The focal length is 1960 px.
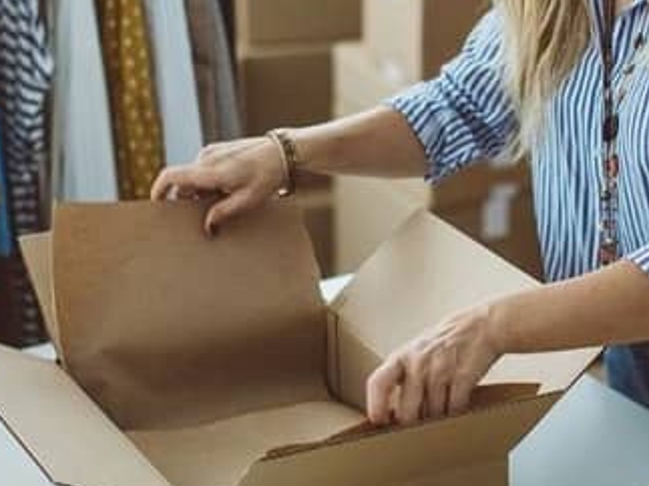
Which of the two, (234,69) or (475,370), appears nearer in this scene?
(475,370)

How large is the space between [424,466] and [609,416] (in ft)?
1.16

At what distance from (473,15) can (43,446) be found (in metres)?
1.87

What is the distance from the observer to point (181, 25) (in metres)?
2.50

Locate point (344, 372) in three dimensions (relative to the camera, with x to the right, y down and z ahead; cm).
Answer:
(2, 12, 182)

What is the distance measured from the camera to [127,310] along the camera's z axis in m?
1.74

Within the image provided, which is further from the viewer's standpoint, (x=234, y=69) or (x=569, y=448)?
(x=234, y=69)

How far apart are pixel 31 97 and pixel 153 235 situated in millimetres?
688

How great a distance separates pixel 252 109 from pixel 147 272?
6.13 feet

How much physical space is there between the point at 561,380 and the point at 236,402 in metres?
0.36

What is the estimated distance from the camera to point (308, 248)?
71.6 inches

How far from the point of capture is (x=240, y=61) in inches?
139

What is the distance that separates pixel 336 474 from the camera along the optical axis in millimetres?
1444

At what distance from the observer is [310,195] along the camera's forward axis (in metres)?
3.60

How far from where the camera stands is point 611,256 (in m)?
1.83

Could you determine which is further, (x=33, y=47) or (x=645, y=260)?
(x=33, y=47)

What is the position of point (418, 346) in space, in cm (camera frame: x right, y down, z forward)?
(7, 8, 147)

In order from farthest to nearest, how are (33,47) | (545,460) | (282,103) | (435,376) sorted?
(282,103) > (33,47) > (545,460) > (435,376)

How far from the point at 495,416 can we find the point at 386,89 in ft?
6.00

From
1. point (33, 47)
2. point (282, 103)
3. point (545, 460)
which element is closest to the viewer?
point (545, 460)

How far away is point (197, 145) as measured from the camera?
100 inches

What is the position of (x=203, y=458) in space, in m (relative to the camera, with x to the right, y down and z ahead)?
(-0.10, 0.19, 1.71)

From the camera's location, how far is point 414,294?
179cm
